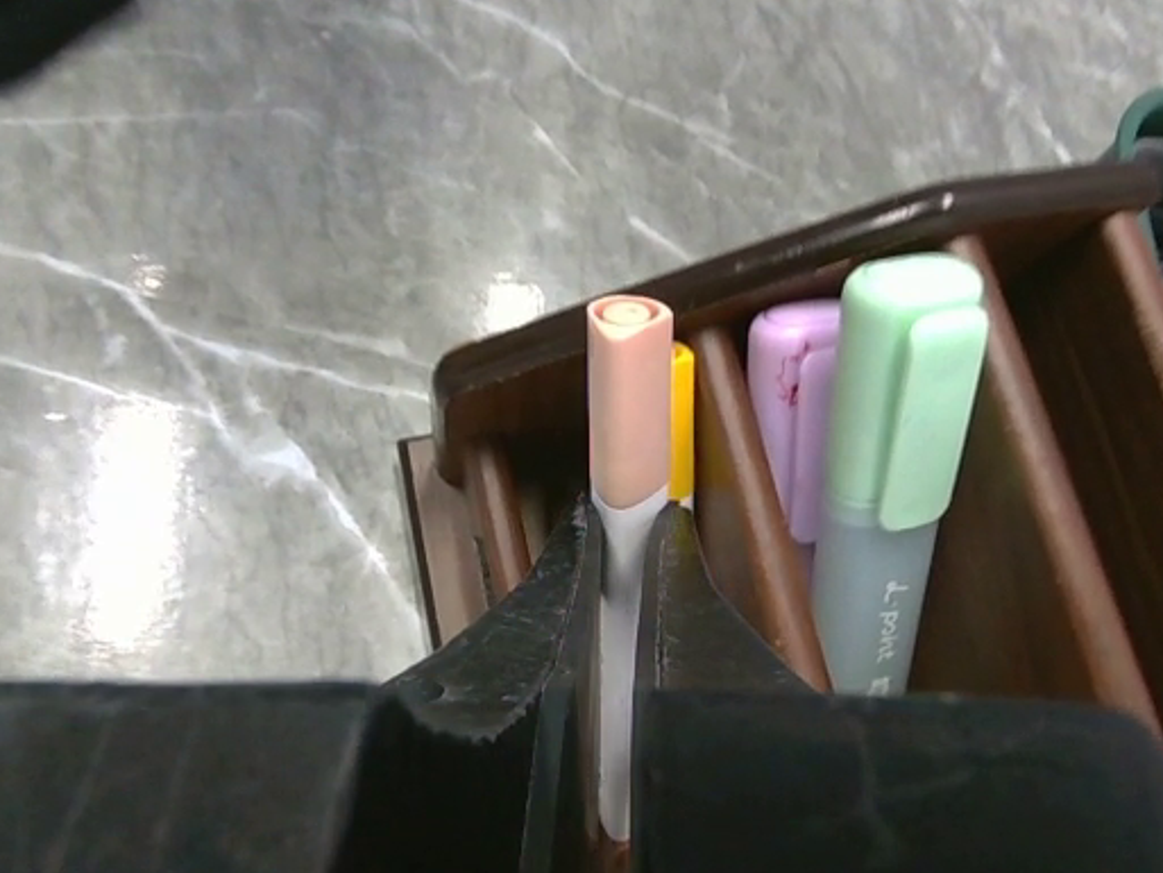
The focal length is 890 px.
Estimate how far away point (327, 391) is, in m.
0.253
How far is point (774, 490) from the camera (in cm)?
16.2
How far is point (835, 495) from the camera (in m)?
0.156
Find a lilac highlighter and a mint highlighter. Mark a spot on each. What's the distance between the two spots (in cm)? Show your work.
Lilac highlighter: at (792, 338), depth ≈ 15.7 cm
Mint highlighter: at (912, 318), depth ≈ 13.6 cm
Offset across the image ≈ 1.5 cm
Depth offset = 15.7 − 13.6 = 2.1 cm
Distance = √(offset across the image² + depth offset²) = √(1.5² + 2.1²) = 2.6 cm
